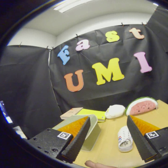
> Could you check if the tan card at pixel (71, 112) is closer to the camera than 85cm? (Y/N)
Y
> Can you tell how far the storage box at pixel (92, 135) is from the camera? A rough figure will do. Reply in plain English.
I'd estimate 32cm.
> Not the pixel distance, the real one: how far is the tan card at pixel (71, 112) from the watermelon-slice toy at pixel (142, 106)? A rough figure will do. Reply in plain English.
It comes to 64cm.
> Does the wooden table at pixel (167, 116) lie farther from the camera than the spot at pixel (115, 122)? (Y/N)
N
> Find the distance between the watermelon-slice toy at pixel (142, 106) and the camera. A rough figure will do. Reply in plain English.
Its depth is about 43cm.
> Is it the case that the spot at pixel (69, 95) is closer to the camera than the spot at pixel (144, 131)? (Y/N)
N
